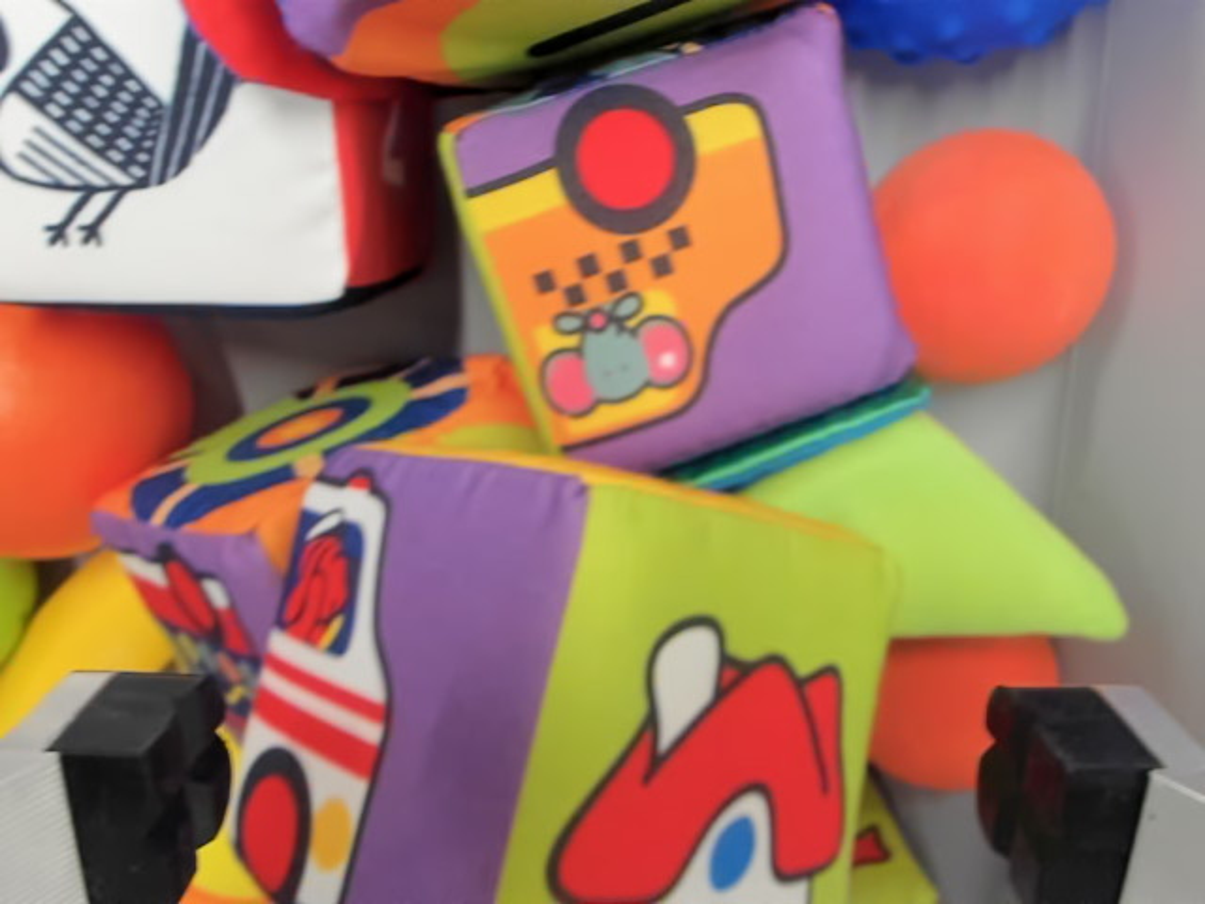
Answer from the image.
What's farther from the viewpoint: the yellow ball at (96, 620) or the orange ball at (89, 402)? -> The yellow ball
